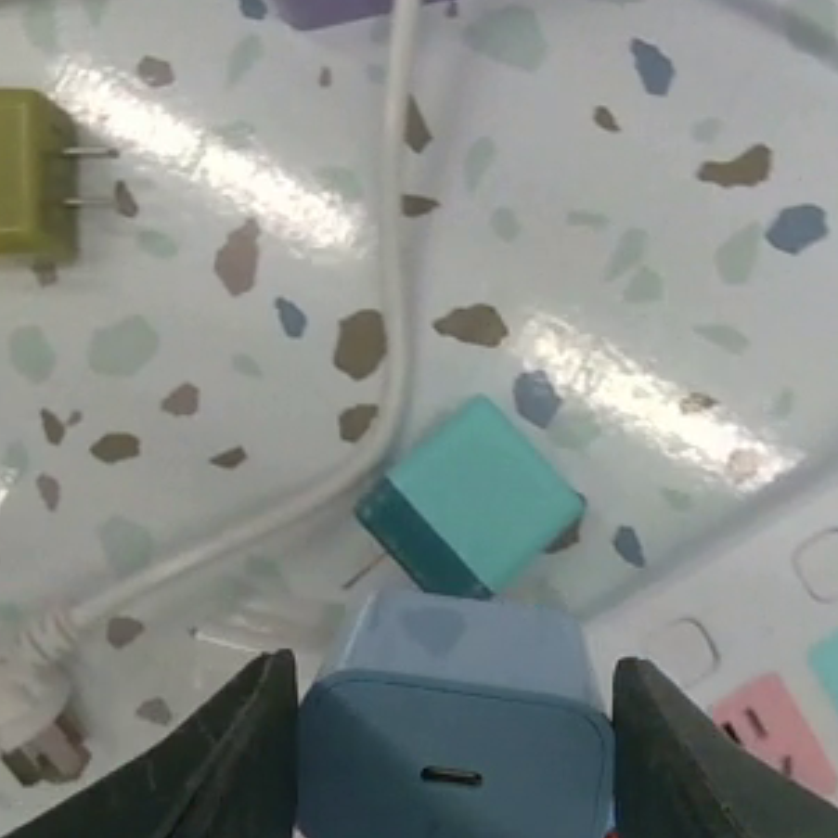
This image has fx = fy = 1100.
Would the camera flash's light be weaker by the time it reached the blue plug than at the teal cube at (474, 496)?

no

Suppose a depth sensor's output is colored so far things are bright and near things are dark. Which of the teal cube at (474, 496) or the blue plug shows up darker?

the blue plug

If you pan a magnifier upward starting at the photo's bottom edge, which of the blue plug or the teal cube at (474, 496) does it pass over first?

the blue plug

